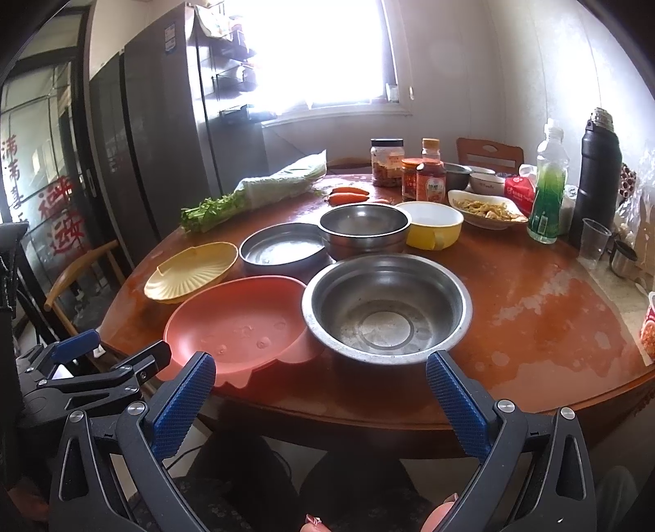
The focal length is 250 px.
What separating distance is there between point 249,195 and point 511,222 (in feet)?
1.787

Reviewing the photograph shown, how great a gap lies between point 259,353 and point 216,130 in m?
1.135

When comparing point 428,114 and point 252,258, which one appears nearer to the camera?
point 252,258

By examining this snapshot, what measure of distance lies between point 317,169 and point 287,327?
547 mm

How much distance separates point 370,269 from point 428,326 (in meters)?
0.086

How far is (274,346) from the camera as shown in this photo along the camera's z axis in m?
0.227

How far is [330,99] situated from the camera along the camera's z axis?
4.194 feet

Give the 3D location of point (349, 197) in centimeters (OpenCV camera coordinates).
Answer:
(5.7, -18.1, 52.9)

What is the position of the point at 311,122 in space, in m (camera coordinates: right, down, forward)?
(-0.069, -0.959, 1.327)

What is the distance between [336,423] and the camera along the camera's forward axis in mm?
164

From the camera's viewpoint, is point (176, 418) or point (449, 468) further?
point (449, 468)

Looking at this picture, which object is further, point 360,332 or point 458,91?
point 458,91

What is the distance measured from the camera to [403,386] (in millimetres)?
183

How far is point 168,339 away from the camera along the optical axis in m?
0.211

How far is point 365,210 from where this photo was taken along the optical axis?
0.353m

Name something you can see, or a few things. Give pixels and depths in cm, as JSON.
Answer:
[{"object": "big steel bowl", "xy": [387, 307], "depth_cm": 25.7}]

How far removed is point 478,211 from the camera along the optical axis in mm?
418

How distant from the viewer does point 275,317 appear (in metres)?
0.260
